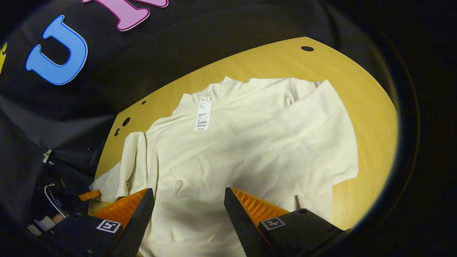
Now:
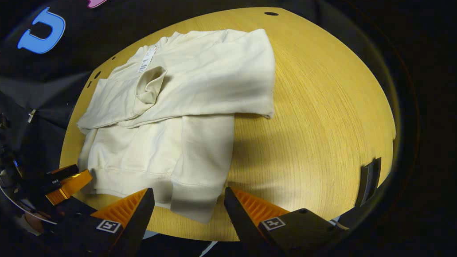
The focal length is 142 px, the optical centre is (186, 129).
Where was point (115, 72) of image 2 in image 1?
[158, 125]
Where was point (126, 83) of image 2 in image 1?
[184, 143]
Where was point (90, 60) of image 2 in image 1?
[115, 102]
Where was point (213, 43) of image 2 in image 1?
[283, 97]
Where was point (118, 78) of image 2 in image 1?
[167, 134]
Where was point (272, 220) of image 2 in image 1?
on the gripper
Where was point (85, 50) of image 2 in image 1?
[109, 90]
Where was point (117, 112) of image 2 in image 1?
[192, 188]
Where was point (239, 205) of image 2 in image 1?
on the gripper
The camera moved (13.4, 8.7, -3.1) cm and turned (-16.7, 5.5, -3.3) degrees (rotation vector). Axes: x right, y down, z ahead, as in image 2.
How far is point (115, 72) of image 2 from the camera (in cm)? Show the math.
Same point in image 1: (158, 125)
Lens distortion: too large to triangulate
Depth by eye ≈ 42.7 cm
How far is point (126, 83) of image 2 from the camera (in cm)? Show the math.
Same point in image 1: (184, 143)
Lens distortion: too large to triangulate
Depth by eye ≈ 35.2 cm
